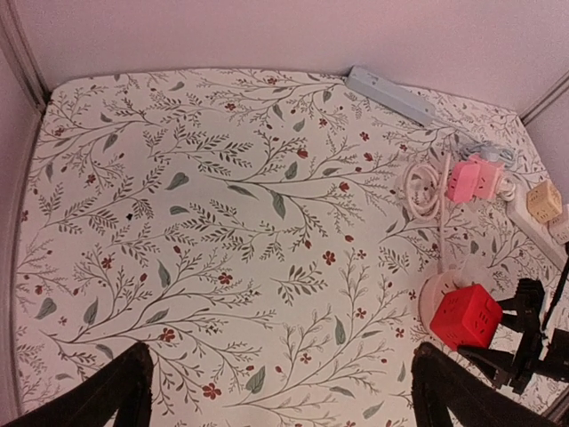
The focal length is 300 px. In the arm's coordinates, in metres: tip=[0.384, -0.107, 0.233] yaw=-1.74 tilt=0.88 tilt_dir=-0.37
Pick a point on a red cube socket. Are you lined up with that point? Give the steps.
Red cube socket: at (467, 319)
Where the gripper would land if it went straight down: (232, 346)
Gap right in the picture ≈ 0.239 m
Gap up in the picture ≈ 0.013 m
Picture right, in the arm's axes = (cos(yaw), sin(yaw)) = (cos(-1.74), sin(-1.74)) = (-0.168, -0.986)
Picture up, in the arm's axes = (-sin(yaw), cos(yaw)) = (0.986, -0.168)
Move = gap right · picture right + gap up · picture up = 0.239 · (-0.168, -0.986) + 0.013 · (0.986, -0.168) = (-0.027, -0.238) m
Target = tip + move = (0.384, -0.107) + (-0.027, -0.238) = (0.357, -0.345) m
Length of the move = √((-0.027)² + (-0.238)²) = 0.240 m
Lined up (within 0.02 m)? 0.240 ≥ 0.02, so no
